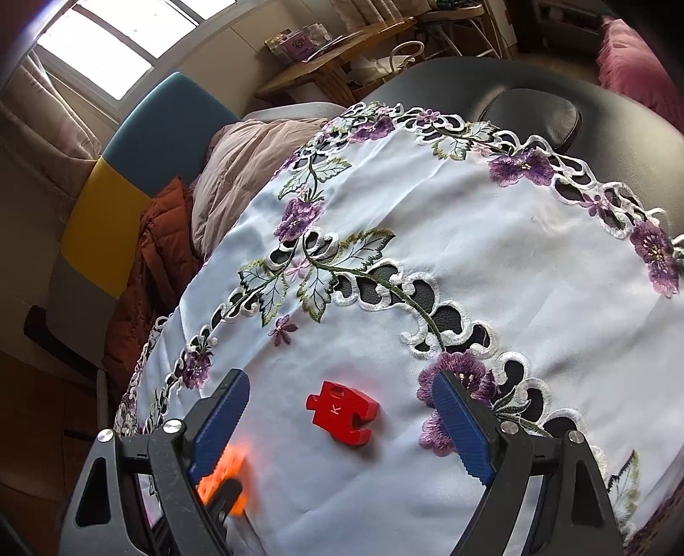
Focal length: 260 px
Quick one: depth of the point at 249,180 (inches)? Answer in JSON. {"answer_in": 15.8}
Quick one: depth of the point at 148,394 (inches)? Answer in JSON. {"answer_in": 12.4}
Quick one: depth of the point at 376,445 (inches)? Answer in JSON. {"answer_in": 5.6}
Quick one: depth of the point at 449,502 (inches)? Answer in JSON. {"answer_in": 4.1}
